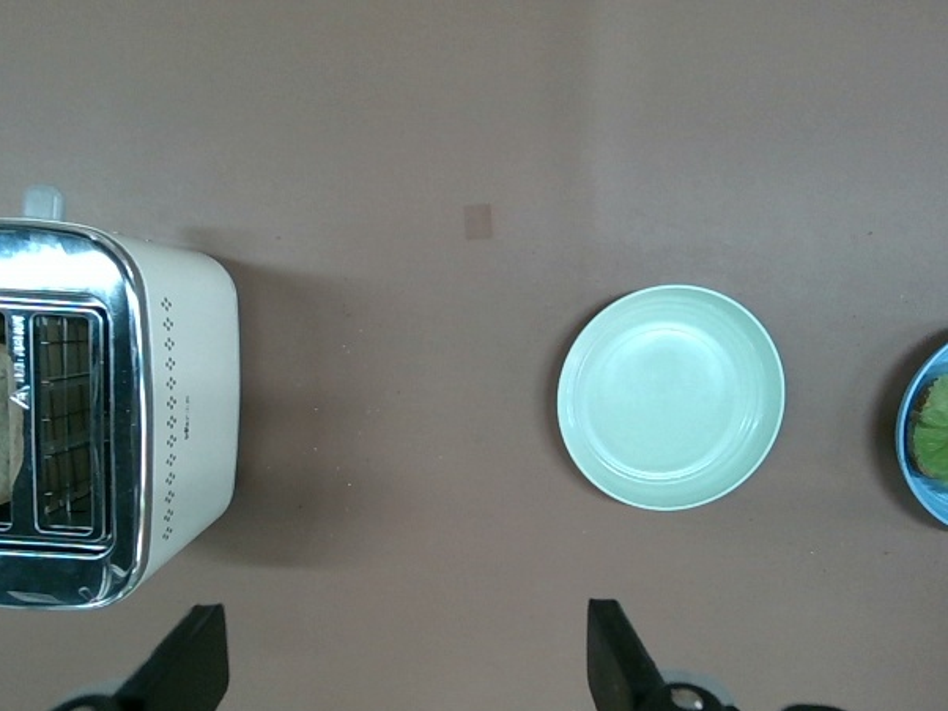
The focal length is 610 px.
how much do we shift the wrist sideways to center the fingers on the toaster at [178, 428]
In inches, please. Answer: 7.0 in left.
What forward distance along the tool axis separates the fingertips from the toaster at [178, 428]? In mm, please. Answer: 257 mm.
